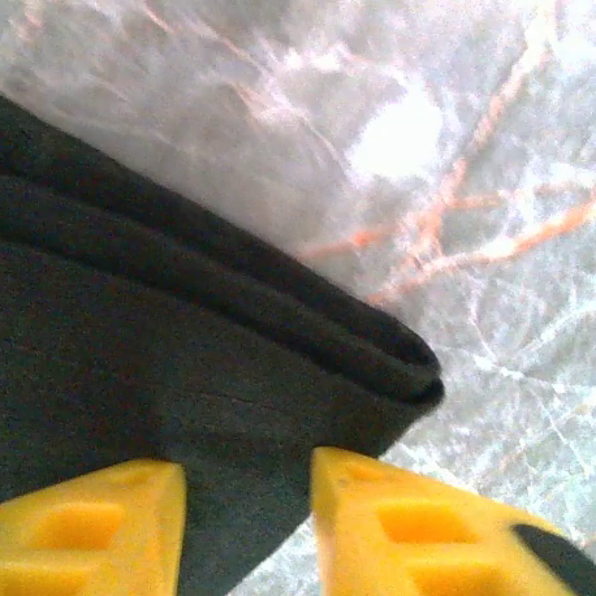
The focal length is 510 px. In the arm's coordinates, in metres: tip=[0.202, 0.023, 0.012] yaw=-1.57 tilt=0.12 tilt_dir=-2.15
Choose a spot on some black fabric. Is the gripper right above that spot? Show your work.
Black fabric: at (43, 322)
Spot straight below the gripper: (249, 470)
Gap right in the image ≈ -0.029 m
Gap up in the image ≈ 0.036 m
Image right, in the arm's axes = (cos(yaw), sin(yaw)) = (cos(-1.57), sin(-1.57)) = (0.001, -1.000)
Image up, in the arm's axes = (-sin(yaw), cos(yaw)) = (1.000, 0.001)
Move = gap right · image right + gap up · image up = -0.029 · (0.001, -1.000) + 0.036 · (1.000, 0.001) = (0.036, 0.029) m
New position = tip + move = (0.202, 0.023) + (0.036, 0.029) = (0.238, 0.052) m
Length of the move = √(0.036² + 0.029²) = 0.046 m
Lined up (within 0.02 m)? 0.046 ≥ 0.02, so no
